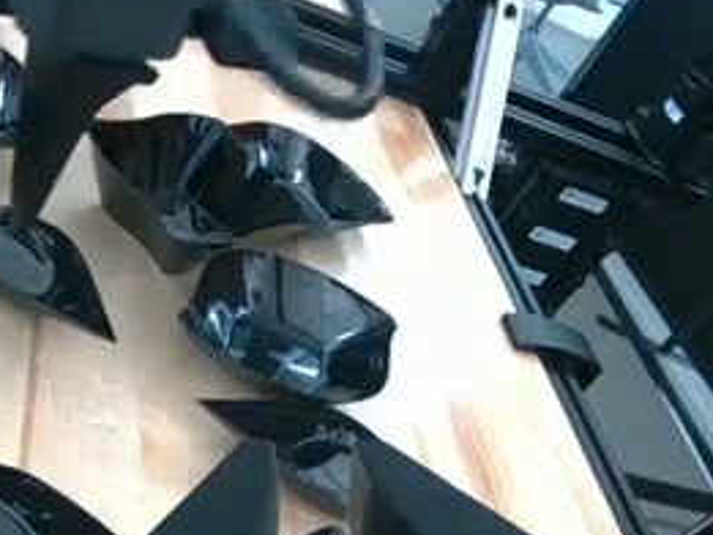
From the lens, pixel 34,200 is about 12.4 in away.
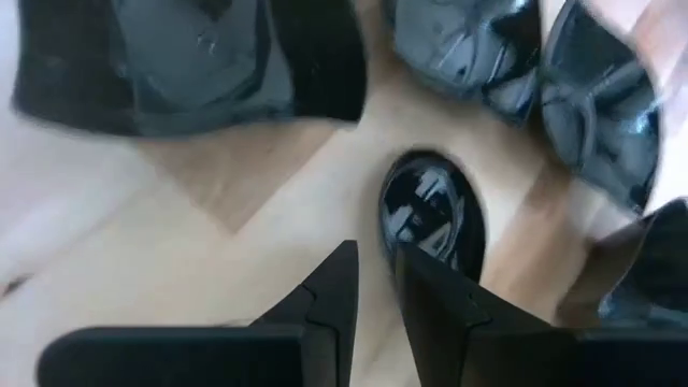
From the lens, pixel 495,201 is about 6.3 in away.
